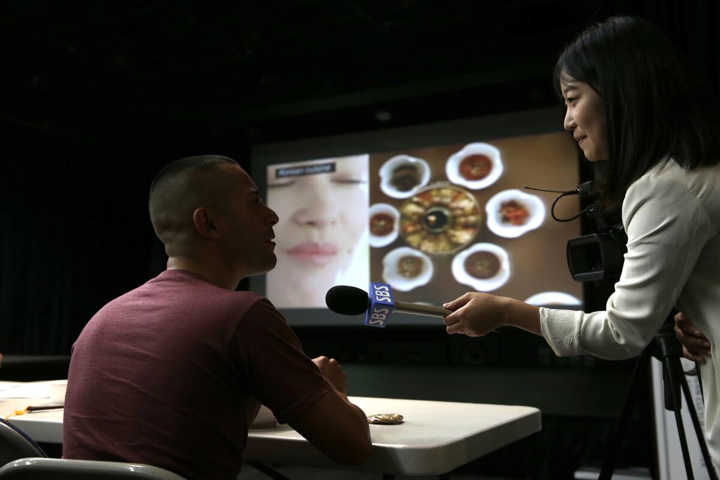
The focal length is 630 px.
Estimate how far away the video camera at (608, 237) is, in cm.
154.5
